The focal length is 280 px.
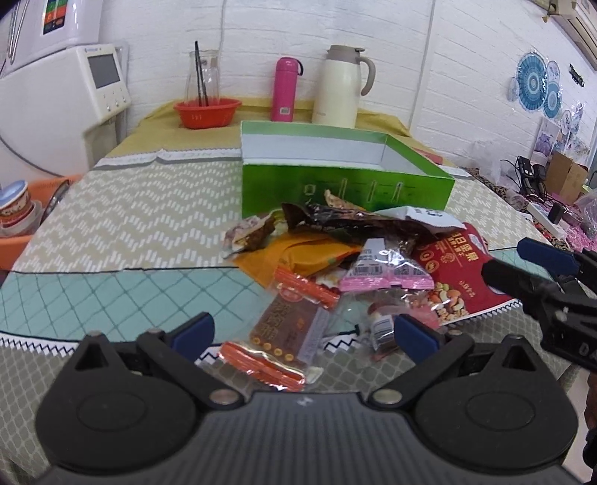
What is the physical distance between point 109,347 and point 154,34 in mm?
885

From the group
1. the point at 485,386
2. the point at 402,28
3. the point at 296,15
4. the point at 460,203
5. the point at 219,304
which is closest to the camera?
the point at 485,386

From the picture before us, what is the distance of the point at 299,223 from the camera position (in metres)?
0.259

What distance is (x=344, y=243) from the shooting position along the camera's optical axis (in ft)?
0.819

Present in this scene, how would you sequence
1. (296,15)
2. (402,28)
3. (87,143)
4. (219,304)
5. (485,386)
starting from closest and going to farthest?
1. (485,386)
2. (219,304)
3. (87,143)
4. (296,15)
5. (402,28)

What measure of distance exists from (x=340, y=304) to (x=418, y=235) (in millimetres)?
120

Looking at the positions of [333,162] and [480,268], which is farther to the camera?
[333,162]

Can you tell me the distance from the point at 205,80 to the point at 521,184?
1.230 m

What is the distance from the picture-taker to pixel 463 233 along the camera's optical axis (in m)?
0.261

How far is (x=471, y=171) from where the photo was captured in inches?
37.74

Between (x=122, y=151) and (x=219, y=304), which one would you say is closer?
(x=219, y=304)

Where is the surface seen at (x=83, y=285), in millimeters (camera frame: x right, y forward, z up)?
(-210, 195, -35)

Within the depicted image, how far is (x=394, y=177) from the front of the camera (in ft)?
1.019

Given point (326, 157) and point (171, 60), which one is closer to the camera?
point (326, 157)

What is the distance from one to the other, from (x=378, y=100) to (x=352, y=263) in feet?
2.629

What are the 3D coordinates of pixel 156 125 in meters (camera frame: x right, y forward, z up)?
(-0.415, 0.628, 0.337)

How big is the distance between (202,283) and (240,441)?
0.652ft

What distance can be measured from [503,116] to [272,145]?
1134 millimetres

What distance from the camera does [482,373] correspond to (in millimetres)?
60

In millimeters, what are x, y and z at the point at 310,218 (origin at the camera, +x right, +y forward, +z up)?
(3, 257, 27)

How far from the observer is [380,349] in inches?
7.19

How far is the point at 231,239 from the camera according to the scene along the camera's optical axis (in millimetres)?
244

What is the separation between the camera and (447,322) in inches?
7.77
